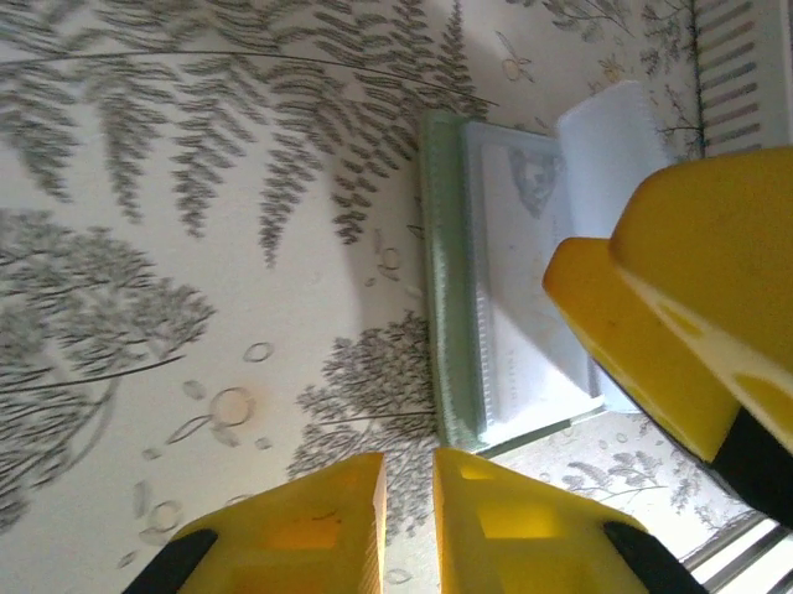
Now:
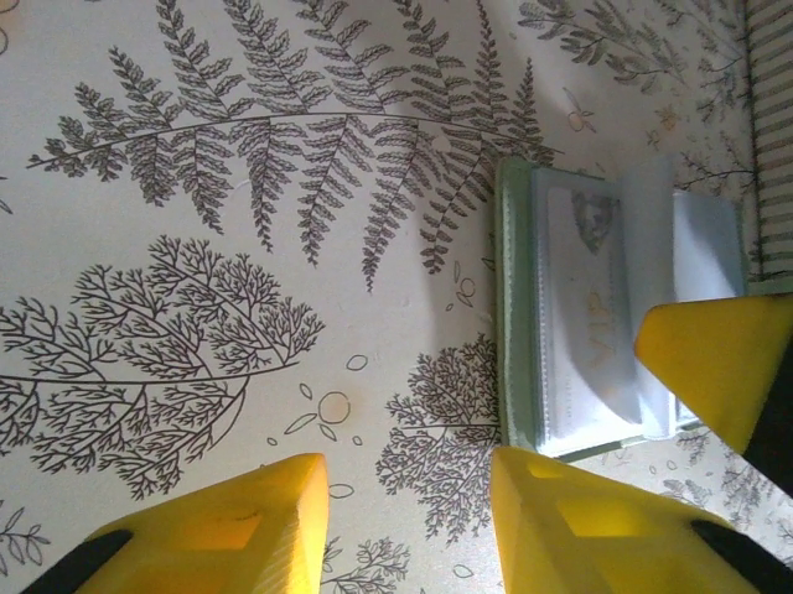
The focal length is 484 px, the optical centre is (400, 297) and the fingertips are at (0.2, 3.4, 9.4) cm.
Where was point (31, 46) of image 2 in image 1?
out of view
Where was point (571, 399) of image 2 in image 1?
[515, 379]
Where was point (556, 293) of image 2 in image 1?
[495, 264]
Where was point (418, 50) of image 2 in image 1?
out of view
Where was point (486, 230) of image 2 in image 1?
[411, 193]
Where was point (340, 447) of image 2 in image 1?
[241, 453]
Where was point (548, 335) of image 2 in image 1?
[486, 311]
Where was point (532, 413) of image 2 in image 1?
[471, 399]
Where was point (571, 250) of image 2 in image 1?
[510, 215]
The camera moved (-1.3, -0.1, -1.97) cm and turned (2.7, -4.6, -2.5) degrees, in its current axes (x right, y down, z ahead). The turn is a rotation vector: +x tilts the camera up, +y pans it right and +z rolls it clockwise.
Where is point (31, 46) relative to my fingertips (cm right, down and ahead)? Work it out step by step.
Same point in image 1: out of view, so can't triangulate
Depth by eye ≈ 10.4 cm
Right of the camera = (x − centre x) × depth / focal length = (31 − 400) × 10.4 / 484 = -7.9 cm
Down from the camera = (y − centre y) × depth / focal length = (46 − 297) × 10.4 / 484 = -5.4 cm
Offset = (right, down, depth) − fingertips = (-7.9, -5.4, 10.4) − (0.2, 3.4, 9.4) = (-8.1, -8.8, 1.0) cm
Would the fingertips close on that exact spot? no
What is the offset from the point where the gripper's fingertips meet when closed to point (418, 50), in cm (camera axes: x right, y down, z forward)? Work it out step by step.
Same point in image 1: out of view, so can't triangulate
Depth by eye ≈ 15.4 cm
Right of the camera = (x − centre x) × depth / focal length = (418 − 400) × 15.4 / 484 = 0.6 cm
Down from the camera = (y − centre y) × depth / focal length = (50 − 297) × 15.4 / 484 = -7.9 cm
Offset = (right, down, depth) − fingertips = (0.6, -7.9, 15.4) − (0.2, 3.4, 9.4) = (0.4, -11.3, 6.0) cm
Would the fingertips close on that exact spot? no
